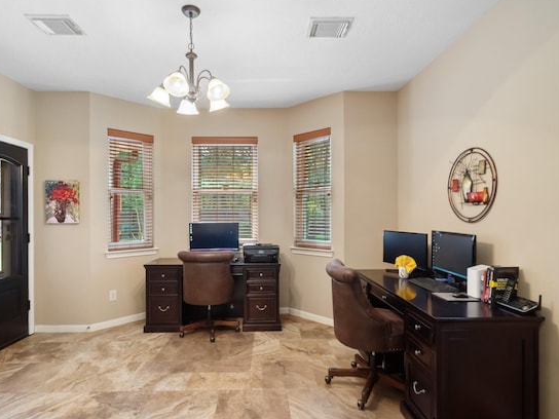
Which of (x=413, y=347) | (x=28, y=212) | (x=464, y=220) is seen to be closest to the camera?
(x=413, y=347)

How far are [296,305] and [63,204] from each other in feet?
10.2

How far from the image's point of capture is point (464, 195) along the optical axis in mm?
2419

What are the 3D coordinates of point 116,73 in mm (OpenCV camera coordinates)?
(-1682, -1399, 3016)

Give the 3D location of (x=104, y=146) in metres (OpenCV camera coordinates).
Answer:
(-2.14, -0.77, 3.55)

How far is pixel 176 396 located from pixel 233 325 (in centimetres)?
123

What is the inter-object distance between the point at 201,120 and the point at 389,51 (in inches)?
95.2

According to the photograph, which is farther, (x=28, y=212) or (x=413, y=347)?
(x=28, y=212)

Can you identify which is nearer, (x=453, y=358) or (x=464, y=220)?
(x=453, y=358)

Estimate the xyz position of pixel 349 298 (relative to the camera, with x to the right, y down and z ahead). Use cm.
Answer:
(50, 64, 215)

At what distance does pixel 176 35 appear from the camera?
2406 millimetres

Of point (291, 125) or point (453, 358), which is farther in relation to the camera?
point (291, 125)

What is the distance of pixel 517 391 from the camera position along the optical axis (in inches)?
66.3

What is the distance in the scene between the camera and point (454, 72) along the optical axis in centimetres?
258

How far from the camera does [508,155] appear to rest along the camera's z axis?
202 centimetres

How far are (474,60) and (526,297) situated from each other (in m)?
1.73

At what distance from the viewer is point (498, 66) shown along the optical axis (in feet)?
6.90

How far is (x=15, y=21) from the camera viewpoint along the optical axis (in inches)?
86.0

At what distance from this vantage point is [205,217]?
406 centimetres

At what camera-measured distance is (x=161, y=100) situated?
2209 millimetres

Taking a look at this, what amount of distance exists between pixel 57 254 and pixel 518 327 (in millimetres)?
4258

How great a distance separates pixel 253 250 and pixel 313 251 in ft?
2.55

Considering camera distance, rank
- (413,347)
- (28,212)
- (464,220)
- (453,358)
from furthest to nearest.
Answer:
(28,212), (464,220), (413,347), (453,358)
